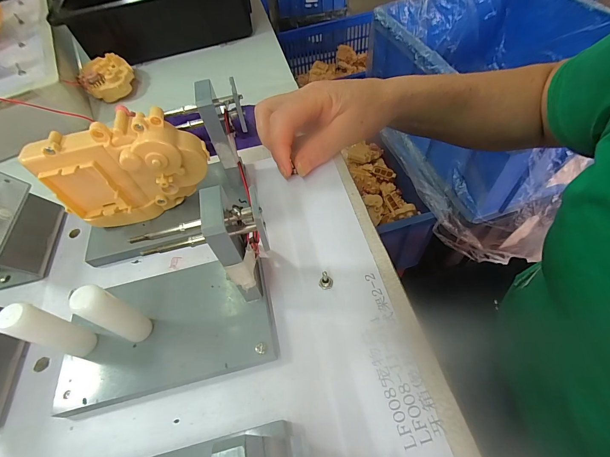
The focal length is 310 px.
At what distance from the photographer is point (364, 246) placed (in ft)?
0.687

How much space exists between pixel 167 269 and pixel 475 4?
958 mm

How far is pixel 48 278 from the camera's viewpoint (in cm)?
22.1

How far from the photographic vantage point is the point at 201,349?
172mm

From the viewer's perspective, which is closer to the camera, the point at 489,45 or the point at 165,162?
the point at 165,162

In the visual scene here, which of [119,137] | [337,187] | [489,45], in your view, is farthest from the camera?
[489,45]

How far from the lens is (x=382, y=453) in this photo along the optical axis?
0.478ft

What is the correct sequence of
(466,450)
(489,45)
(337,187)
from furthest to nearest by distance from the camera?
(489,45), (337,187), (466,450)

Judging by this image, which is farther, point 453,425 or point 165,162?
point 165,162

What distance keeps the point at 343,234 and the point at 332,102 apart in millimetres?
111

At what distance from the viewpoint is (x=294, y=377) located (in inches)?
6.64

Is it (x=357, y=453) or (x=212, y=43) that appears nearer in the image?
(x=357, y=453)

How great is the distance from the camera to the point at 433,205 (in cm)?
65.6

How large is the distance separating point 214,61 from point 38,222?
40.9cm

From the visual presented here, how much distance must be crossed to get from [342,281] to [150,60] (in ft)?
1.814

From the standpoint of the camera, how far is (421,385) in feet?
0.526

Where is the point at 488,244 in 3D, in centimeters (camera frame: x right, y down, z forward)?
(38.5, 3.4, 64.6)

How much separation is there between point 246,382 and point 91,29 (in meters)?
0.579

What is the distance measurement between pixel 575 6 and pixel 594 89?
68.3 cm

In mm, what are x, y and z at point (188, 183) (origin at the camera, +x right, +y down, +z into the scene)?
(-80, -31, 210)

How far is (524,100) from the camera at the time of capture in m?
0.308

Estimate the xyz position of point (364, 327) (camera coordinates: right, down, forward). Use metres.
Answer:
(0.035, 0.058, 0.180)

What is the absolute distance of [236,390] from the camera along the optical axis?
0.168 m
